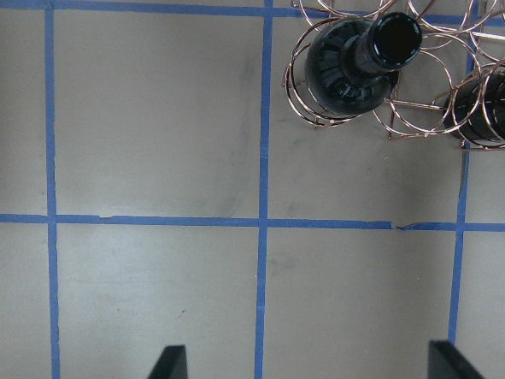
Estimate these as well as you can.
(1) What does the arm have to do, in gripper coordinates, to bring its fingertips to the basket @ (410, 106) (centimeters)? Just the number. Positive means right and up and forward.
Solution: (14.3, 14.4, 30.9)
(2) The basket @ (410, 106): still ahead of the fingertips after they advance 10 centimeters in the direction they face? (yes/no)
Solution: yes
